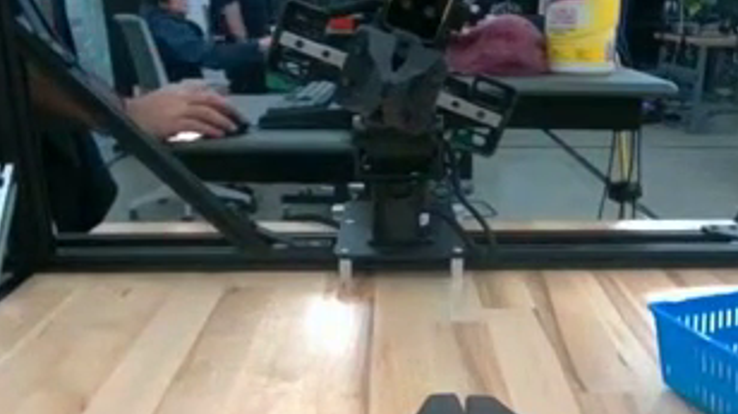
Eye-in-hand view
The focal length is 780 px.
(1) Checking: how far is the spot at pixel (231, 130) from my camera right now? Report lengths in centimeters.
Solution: 115.0 centimeters
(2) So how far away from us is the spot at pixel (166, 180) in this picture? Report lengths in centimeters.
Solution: 75.9 centimeters
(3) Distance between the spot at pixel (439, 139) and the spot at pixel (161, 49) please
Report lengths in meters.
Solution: 3.502 meters
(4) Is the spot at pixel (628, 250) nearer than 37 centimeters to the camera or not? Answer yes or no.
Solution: no
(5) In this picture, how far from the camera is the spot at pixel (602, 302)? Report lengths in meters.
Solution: 0.671 meters
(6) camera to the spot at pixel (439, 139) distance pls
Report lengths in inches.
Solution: 28.3 inches
